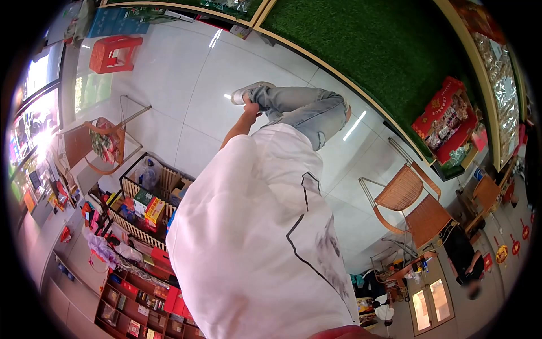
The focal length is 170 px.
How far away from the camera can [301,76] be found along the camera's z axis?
1112 mm

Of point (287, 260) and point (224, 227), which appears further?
point (287, 260)

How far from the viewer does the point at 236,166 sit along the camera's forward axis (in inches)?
9.29

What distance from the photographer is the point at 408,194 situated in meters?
1.19

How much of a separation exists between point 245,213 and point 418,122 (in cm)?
91.2

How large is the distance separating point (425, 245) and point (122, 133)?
266.4 cm

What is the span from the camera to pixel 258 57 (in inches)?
41.05

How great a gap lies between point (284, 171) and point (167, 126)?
1521mm

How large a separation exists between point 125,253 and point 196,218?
2.30 metres

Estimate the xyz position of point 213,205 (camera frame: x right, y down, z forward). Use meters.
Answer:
(-0.064, 0.037, 0.169)

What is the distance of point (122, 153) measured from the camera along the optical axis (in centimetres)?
108.9

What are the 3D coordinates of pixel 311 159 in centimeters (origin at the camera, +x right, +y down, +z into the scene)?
(10.2, -3.1, 48.2)

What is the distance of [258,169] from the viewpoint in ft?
1.30

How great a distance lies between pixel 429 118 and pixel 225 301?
98.2 centimetres

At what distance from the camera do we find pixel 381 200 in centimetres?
124.1

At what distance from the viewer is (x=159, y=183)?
5.603 ft

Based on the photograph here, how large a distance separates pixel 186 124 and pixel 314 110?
49.43 inches

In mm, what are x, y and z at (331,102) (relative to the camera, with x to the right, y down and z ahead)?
(206, -249, 578)

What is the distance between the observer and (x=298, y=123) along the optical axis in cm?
49.6
